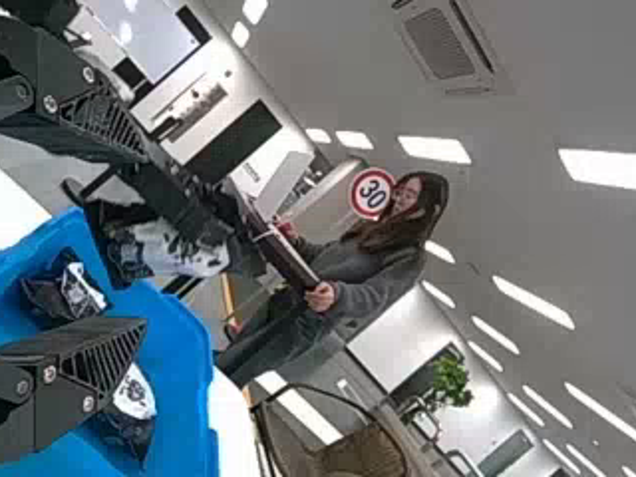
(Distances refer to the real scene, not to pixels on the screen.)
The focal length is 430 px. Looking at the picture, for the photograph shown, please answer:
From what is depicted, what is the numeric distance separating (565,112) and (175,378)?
9.771ft

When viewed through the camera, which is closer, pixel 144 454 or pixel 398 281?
pixel 144 454

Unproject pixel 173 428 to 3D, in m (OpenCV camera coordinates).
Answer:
(-0.141, 0.185, 0.409)

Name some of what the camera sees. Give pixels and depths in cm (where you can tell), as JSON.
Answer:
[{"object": "crumpled packet", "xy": [134, 394], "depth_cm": 39.1}, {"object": "black packet", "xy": [183, 249]}, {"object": "flat packet", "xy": [76, 291], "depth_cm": 40.5}]

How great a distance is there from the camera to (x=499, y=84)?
9.974 feet

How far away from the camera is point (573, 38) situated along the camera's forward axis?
7.725ft

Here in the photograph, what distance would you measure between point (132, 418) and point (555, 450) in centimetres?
846.8

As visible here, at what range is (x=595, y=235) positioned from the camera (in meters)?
3.39

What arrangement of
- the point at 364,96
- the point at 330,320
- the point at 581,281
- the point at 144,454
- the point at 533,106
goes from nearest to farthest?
1. the point at 144,454
2. the point at 330,320
3. the point at 533,106
4. the point at 581,281
5. the point at 364,96

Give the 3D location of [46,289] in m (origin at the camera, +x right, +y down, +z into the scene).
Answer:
(-0.258, 0.048, 0.390)

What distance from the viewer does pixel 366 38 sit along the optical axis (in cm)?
401.2

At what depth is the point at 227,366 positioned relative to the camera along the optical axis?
144.0 cm

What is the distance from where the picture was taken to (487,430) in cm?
731.6

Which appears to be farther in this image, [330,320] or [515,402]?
[515,402]

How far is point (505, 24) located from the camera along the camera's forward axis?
2.65 m

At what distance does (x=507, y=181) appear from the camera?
3804 millimetres

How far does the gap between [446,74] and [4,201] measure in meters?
3.48

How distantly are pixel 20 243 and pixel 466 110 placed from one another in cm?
368.8
